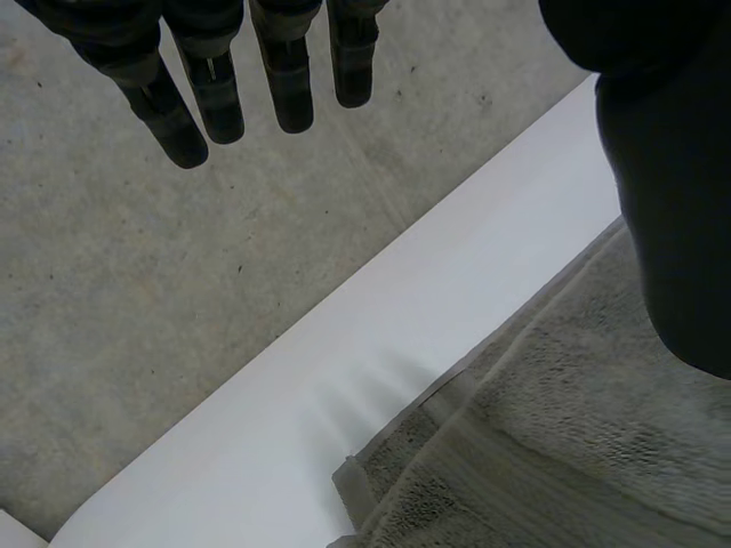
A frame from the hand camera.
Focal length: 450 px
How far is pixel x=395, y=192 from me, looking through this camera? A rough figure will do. The range from the camera to pixel x=395, y=192 is 62 centimeters.
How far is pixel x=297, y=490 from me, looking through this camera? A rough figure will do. The range from the camera to pixel x=297, y=490 is 30 centimeters.
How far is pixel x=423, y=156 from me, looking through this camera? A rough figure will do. The range from the camera to pixel x=423, y=156 is 63 centimeters.
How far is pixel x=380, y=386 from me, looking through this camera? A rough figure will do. The range from the camera to pixel x=380, y=386 is 35 centimeters.
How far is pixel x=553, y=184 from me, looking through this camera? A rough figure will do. The range from the camera to pixel x=553, y=184 is 46 centimeters.
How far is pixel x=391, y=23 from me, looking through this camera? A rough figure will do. The range from the camera to pixel x=391, y=23 is 58 centimeters.
